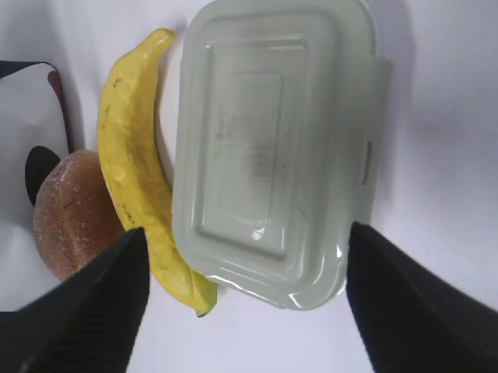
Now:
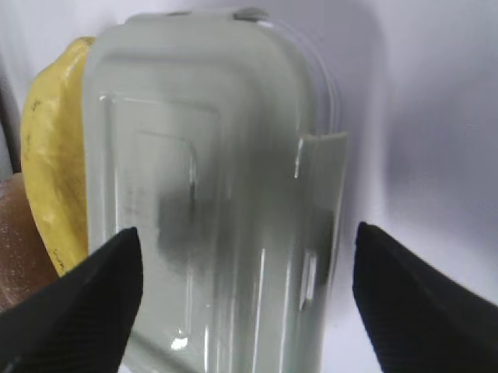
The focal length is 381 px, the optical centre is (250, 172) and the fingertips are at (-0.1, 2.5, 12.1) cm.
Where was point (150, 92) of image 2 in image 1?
[252, 38]
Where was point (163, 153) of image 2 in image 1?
[256, 84]
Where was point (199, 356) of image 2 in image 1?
[277, 237]
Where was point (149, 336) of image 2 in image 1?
[229, 234]
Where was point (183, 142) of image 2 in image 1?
[275, 74]
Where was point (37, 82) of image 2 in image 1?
[119, 64]
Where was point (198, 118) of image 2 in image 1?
[290, 52]
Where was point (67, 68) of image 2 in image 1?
[146, 53]
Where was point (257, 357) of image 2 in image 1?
[328, 222]
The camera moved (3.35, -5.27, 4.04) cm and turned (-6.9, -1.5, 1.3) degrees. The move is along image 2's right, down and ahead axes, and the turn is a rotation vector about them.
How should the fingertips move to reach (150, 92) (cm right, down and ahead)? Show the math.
Match in image 1: (252, 38)
Lens distortion: small
Without the rotation = (252, 38) rotated by (6.9, 1.5, -1.3) degrees = (259, -16)
Disparity in x = 259 - 150 = 109 px
Pixels from centre = 259 - 250 = 9 px
Depth = (focal length * move right - pixels from centre * move ahead) / disparity = (381 * 3.35 - 9 * 4.04) / 109 = (1276.35 - 36.36) / 109 = 1239.99 / 109 = 11.4 cm
Right of the camera = (x - centre x) * depth / focal length = (150 - 250) * 11.4 / 381 = -3.0 cm
Down from the camera = (y - centre y) * depth / focal length = (92 - 172) * 11.4 / 381 = -2.4 cm
Offset = (right, down, depth) - fingertips = (-3.0, -2.4, 11.4) - (-0.1, 2.5, 12.1) = (-2.9, -4.9, -0.7) cm
Would the fingertips close on that exact spot? no
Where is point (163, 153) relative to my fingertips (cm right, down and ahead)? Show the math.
Match in image 1: (256, 84)
Lens distortion: small
Without the rotation = (256, 84) rotated by (6.9, 1.5, -1.3) degrees = (264, 34)
Disparity in y = 34 - 153 = -119 px
Pixels from centre = 34 - 172 = -138 px
Depth = (focal length * move down - pixels from centre * move ahead) / disparity = (381 * (-5.27) - (-138) * 4.04) / (-119) = (-2007.87 - (-557.52)) / (-119) = -1450.35 / (-119) = 12.2 cm
Right of the camera = (x - centre x) * depth / focal length = (163 - 250) * 12.2 / 381 = -2.8 cm
Down from the camera = (y - centre y) * depth / focal length = (153 - 172) * 12.2 / 381 = -0.6 cm
Offset = (right, down, depth) - fingertips = (-2.8, -0.6, 12.2) - (-0.1, 2.5, 12.1) = (-2.7, -3.1, 0.1) cm
Would the fingertips close on that exact spot? no
